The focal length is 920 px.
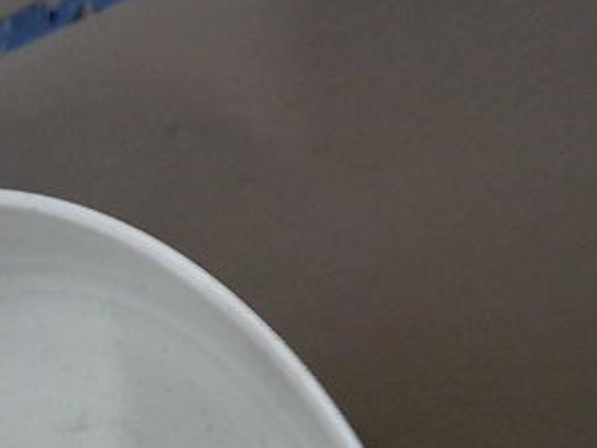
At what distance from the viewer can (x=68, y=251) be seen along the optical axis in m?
0.197

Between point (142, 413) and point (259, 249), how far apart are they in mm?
57

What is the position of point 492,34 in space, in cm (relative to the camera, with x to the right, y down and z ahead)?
(4.3, -4.2, 20.5)

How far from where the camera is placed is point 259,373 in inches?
7.15

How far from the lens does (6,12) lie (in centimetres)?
27.6

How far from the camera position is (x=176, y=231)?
0.822ft

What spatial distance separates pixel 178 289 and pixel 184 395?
0.023 m

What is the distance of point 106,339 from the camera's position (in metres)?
0.200

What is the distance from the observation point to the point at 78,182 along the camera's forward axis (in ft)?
0.873

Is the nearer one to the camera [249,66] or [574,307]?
[574,307]

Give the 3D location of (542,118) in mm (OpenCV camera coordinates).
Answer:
(54, -23, 201)

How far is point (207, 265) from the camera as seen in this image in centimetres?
24.6

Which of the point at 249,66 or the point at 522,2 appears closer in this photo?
the point at 522,2

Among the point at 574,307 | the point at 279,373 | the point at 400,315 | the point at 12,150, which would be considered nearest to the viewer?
the point at 279,373

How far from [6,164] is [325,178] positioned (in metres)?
0.105

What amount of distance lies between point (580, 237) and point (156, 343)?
94 mm

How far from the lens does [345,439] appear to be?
174 mm

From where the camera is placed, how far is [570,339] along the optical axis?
0.200 metres

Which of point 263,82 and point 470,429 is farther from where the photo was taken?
point 263,82

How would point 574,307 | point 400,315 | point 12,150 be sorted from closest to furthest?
point 574,307
point 400,315
point 12,150

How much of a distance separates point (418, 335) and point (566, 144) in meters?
0.056

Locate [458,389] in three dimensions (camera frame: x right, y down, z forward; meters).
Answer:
(0.038, 0.039, 0.213)
